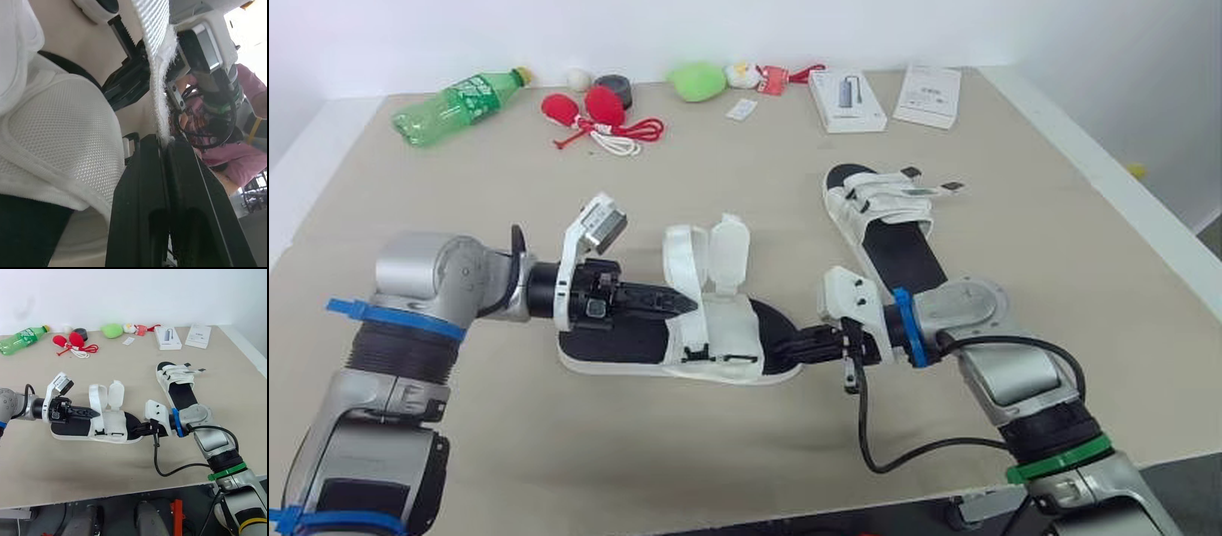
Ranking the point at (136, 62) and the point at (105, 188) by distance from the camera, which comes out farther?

That's the point at (136, 62).

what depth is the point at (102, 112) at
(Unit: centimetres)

Somewhere near 14.8 centimeters.

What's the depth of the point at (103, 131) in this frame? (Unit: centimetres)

Its depth is about 13.9 centimeters.

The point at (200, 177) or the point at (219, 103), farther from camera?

Farther: the point at (219, 103)

